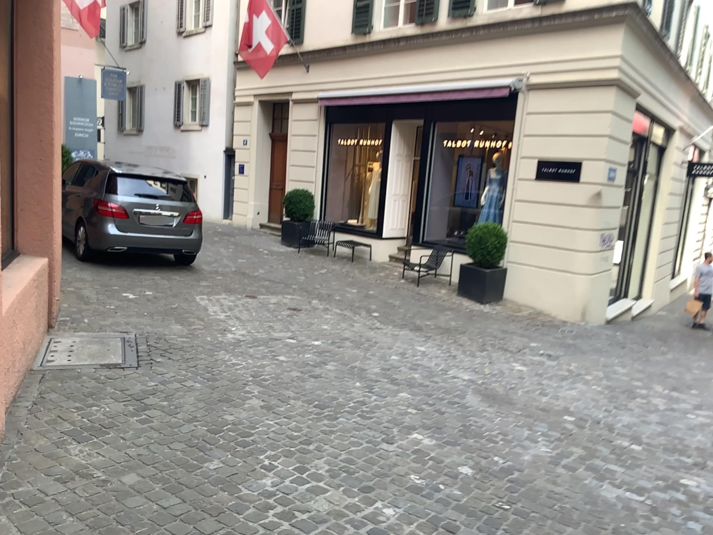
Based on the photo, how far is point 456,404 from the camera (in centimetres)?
456

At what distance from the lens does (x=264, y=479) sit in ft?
9.50

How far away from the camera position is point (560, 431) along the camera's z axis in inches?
169

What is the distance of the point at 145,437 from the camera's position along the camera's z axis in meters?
3.20

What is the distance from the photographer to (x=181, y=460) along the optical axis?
2.99 meters

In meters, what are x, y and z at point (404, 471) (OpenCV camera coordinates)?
(0.29, 1.09, 3.20)

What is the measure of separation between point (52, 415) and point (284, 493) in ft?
4.76

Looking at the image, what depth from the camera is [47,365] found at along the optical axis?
410cm

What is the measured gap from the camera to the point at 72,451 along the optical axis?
291 cm

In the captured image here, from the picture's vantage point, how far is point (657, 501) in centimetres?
333

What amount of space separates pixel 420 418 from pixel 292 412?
0.90 m

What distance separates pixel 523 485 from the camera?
3.26 meters

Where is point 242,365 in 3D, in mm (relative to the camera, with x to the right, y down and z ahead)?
(-864, 774, 4730)

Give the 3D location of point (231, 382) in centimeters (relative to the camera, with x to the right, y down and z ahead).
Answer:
(-87, 82, 430)

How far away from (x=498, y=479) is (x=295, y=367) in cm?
204
